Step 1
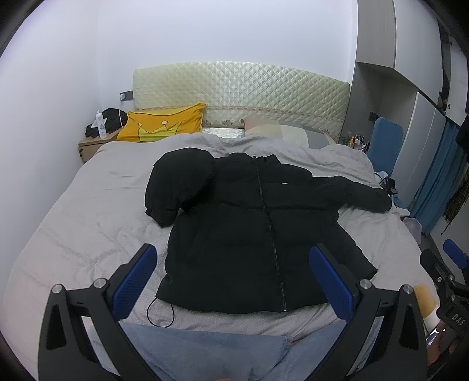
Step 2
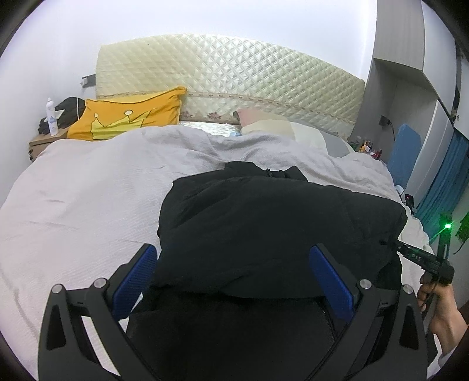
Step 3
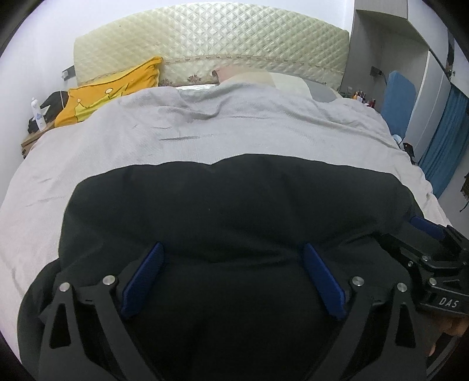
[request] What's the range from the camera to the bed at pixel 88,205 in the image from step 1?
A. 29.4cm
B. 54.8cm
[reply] B
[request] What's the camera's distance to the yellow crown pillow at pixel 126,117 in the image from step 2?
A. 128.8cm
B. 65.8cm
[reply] B
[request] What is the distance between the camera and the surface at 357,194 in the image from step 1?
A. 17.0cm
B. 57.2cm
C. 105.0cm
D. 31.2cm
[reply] B
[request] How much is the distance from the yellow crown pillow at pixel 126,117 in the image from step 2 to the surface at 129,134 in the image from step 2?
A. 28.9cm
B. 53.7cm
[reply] A
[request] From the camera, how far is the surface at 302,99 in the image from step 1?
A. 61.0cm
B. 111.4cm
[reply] B
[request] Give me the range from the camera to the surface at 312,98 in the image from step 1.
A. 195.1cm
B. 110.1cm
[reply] B
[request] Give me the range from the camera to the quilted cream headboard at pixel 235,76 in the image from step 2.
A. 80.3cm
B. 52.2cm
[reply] A
